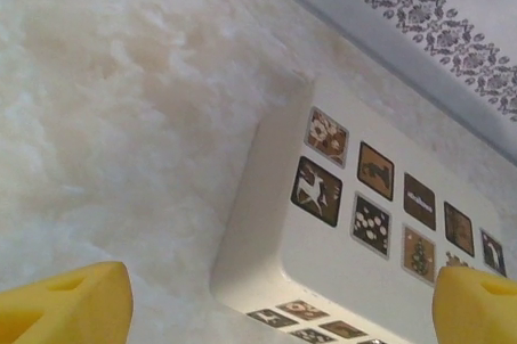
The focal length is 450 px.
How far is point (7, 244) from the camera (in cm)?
25.1
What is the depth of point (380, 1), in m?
0.592
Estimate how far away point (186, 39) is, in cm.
41.0
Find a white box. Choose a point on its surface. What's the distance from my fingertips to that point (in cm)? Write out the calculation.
Where the fingertips would meet: pixel (282, 288), depth ≈ 9.4 cm
White box: pixel (307, 262), depth ≈ 26.8 cm
Ahead = object depth − fingertip depth = 26.8 − 9.4 = 17.4 cm
Right of the fingertips ≈ 1.6 cm
Down from the fingertips ≈ 4.8 cm
Straight-line distance = √(ahead² + right² + down²) = √(17.4² + 1.6² + 4.8²) = 18.1 cm
